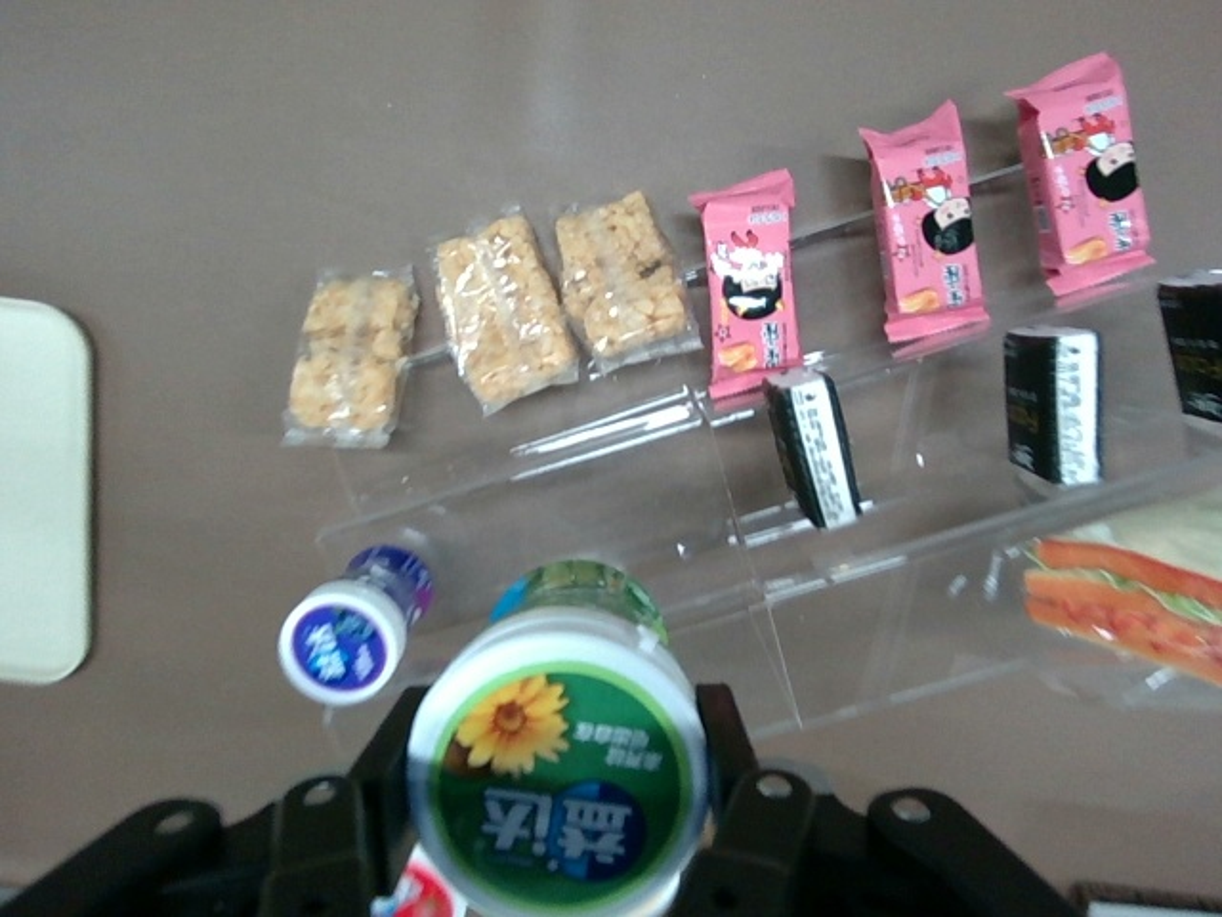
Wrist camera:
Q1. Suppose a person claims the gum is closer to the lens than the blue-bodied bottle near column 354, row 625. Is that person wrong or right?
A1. right

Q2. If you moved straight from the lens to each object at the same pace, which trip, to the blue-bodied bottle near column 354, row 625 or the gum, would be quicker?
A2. the gum

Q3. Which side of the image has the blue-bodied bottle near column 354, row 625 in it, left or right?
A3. left

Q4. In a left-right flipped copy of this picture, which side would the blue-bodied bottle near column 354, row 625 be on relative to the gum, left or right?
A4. right

